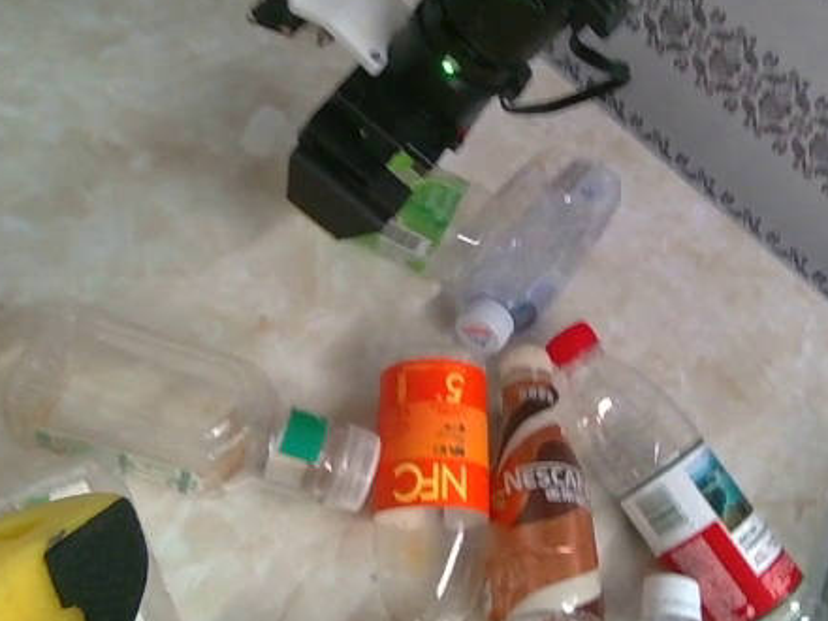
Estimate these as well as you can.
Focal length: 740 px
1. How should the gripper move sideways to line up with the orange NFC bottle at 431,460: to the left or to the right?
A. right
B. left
B
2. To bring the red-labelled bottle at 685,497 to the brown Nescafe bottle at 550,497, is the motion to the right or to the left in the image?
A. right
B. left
B
